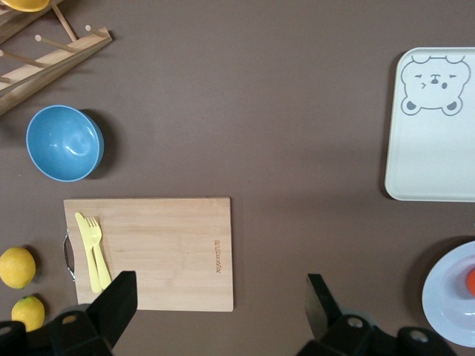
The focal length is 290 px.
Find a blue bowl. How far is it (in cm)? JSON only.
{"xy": [64, 141], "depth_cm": 54.1}
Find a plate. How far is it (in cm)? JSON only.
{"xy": [447, 300], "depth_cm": 55.4}
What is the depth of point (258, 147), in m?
0.536
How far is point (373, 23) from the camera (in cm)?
48.8
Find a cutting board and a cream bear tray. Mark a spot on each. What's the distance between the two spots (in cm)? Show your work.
Cutting board: at (174, 240), depth ≈ 56.8 cm
Cream bear tray: at (431, 152), depth ≈ 51.7 cm
Difference across the image ≈ 50.7 cm
Depth difference = 56.8 − 51.7 = 5.1 cm
Straight-line distance = √(difference across the image² + depth difference²) = √(50.7² + 5.1²) = 51.0 cm
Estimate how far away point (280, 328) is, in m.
0.601
